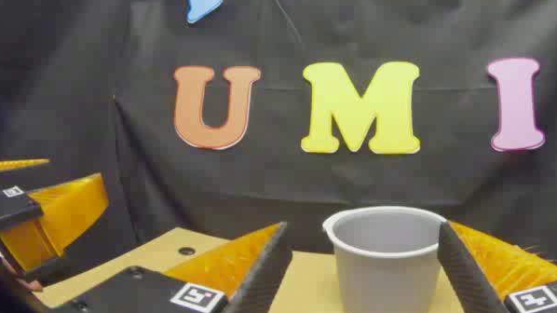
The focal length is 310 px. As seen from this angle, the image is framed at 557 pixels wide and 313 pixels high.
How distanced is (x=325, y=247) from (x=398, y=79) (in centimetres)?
63.4

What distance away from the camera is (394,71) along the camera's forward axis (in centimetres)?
75.6

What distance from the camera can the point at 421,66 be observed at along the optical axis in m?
0.724

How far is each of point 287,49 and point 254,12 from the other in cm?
19.6

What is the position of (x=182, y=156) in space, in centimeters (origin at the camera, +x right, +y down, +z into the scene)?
(-34.7, 1.3, 103.6)

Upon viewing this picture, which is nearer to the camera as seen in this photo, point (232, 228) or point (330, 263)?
point (330, 263)

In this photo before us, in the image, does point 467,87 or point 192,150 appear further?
point 192,150

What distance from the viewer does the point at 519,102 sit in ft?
2.013

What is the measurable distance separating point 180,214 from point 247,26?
2.642 feet

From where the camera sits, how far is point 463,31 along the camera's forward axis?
25.77 inches

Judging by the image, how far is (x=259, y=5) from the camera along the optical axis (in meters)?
0.865

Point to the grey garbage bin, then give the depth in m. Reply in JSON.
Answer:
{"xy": [384, 264], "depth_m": 0.424}

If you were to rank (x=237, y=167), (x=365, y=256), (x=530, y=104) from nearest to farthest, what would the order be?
(x=365, y=256) → (x=530, y=104) → (x=237, y=167)

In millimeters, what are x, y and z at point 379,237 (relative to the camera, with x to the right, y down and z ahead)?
(211, 214, 628)

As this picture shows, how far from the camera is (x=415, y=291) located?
436 mm

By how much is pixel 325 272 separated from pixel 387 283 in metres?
0.319

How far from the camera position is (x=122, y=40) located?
39.92 inches

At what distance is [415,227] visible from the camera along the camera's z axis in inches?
22.90
